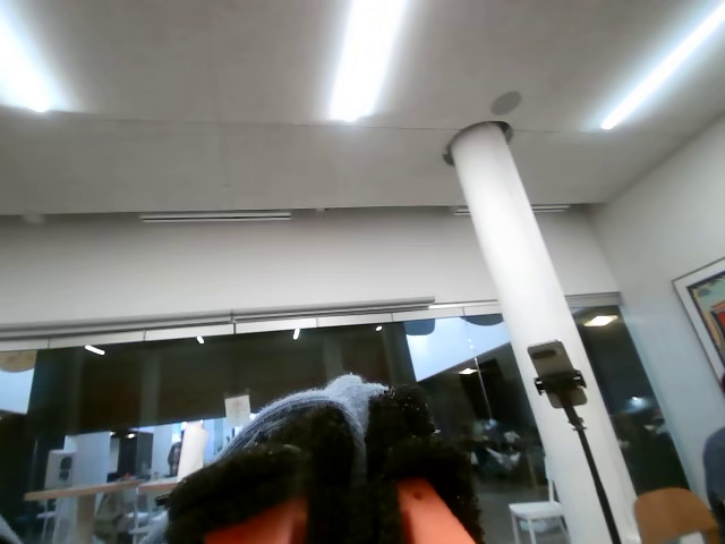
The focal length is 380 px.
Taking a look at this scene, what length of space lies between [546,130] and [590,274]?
4.836 ft

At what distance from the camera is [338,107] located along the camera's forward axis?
181.2cm

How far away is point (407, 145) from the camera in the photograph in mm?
2109

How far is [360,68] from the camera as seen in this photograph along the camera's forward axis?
5.353 feet

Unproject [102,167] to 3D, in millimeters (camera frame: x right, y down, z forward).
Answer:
(-1194, -543, 2018)

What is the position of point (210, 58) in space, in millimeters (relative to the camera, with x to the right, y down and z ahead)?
(-474, -836, 1517)

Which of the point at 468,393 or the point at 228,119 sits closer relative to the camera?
the point at 228,119

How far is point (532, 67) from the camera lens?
68.73 inches

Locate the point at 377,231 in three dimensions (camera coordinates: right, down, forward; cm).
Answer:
(34.5, -28.6, 280.3)

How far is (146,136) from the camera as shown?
1.852 meters

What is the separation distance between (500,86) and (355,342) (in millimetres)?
1802

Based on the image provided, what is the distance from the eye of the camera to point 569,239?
10.244 ft

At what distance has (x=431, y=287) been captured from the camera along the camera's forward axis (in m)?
2.751

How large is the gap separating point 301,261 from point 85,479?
189.5 cm

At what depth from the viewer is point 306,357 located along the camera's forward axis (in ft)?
8.894

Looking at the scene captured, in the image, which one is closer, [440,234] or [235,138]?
[235,138]

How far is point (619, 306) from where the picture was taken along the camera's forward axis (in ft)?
10.018

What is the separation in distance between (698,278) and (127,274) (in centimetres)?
369.3

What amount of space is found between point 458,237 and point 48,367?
294.2 centimetres

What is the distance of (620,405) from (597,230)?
1358 millimetres
